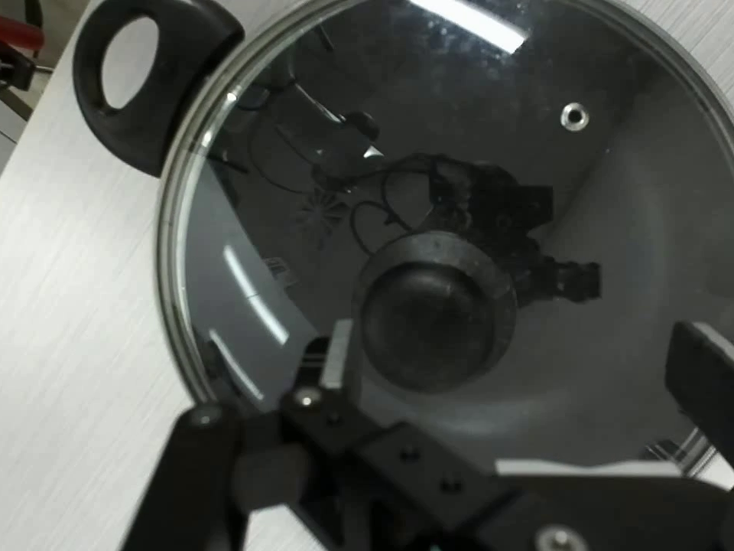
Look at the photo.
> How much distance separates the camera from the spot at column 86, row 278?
Maybe 402 millimeters.
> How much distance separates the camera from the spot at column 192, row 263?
Maybe 254 millimeters.
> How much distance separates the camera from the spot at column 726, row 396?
Maybe 127 millimeters.
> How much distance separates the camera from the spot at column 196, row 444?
Maybe 102 millimeters.
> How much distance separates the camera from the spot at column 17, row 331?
Maybe 426 millimeters.
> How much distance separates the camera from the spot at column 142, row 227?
Maybe 383 millimeters.
